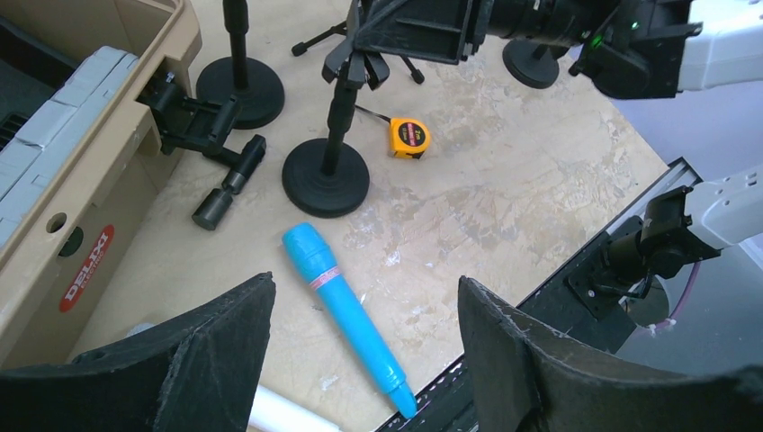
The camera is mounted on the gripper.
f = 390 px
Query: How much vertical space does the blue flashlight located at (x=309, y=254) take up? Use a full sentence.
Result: In this pose, the height of the blue flashlight located at (x=309, y=254) is 4.0 centimetres.
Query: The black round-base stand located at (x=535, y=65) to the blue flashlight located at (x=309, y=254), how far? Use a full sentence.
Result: The straight-line distance between the black round-base stand located at (x=535, y=65) and the blue flashlight located at (x=309, y=254) is 53.8 centimetres.
